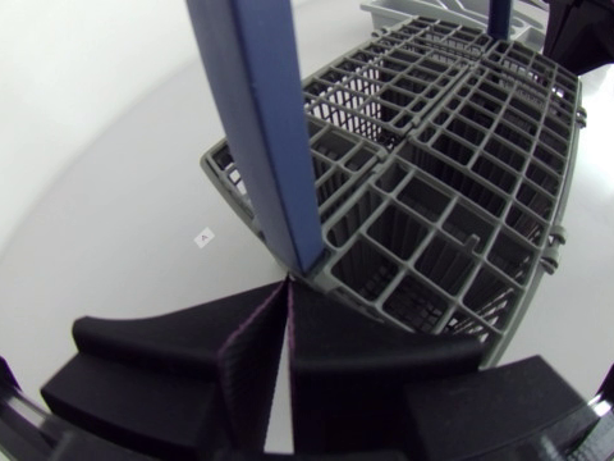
(1) Pixel column 496, row 49 — depth? Answer in mm. Just the number.
Solution: 136
(2) I'd like the distance from the camera to pixel column 174, row 178. Answer in mm. Just the number.
Solution: 309
(3) What distance is pixel column 163, row 185 from the camera at? Answer in mm. Just the number.
Solution: 309
(4) Give the depth of pixel column 285, row 396 relative to the camera. Answer in mm. Just the number.
Solution: 179
(5) distance from camera to pixel column 271, row 208? Answer in mm. Just the number.
Solution: 68
(6) Report the point-to-point distance between pixel column 507, row 284 and pixel column 285, row 396. Answer in mm. Just the number.
Solution: 162
(7) Depth of pixel column 188, row 53 from the viewer? Answer in mm. Just the number.
Solution: 468
